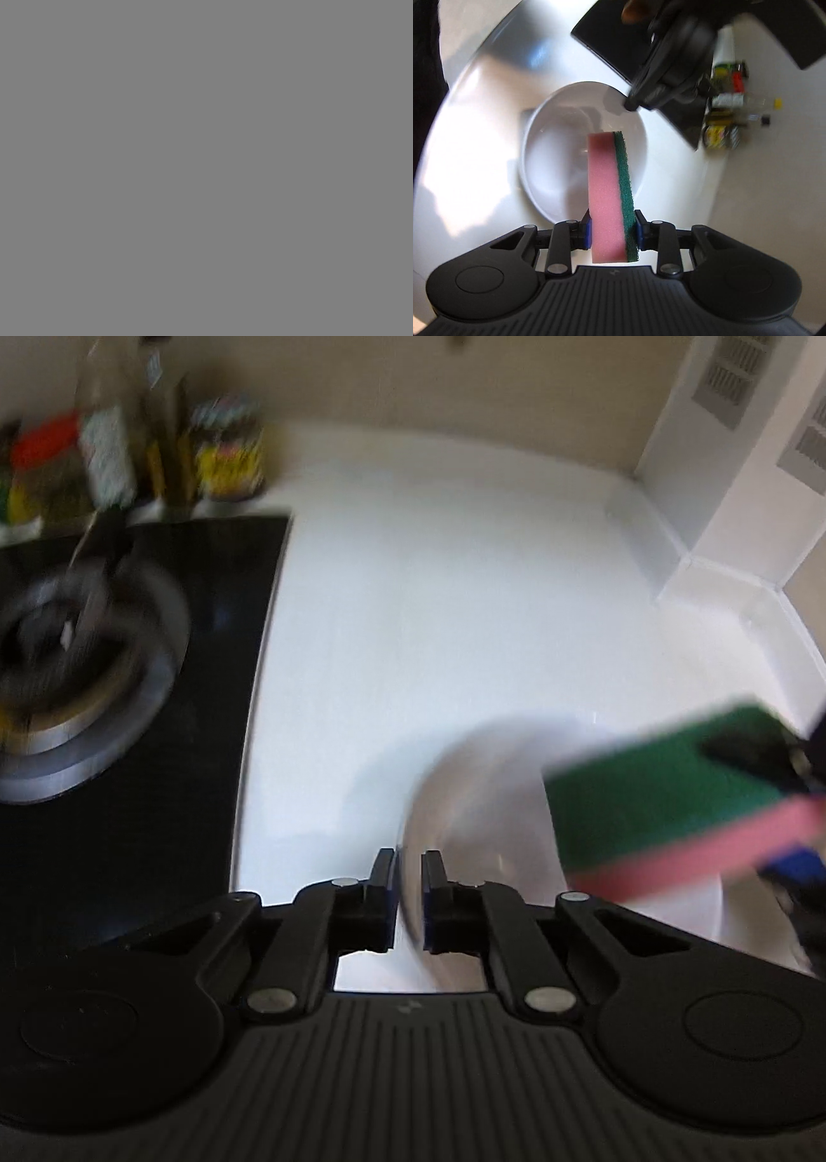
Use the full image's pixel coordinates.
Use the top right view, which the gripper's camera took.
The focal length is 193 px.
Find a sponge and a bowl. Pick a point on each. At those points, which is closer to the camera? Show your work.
Sponge: pixel (610, 196), depth ≈ 13.1 cm
Bowl: pixel (558, 165), depth ≈ 26.8 cm
Comparison: 13.1 < 26.8
Answer: sponge
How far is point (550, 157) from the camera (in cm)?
25.9
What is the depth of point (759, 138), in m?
0.482
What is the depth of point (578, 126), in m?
0.271
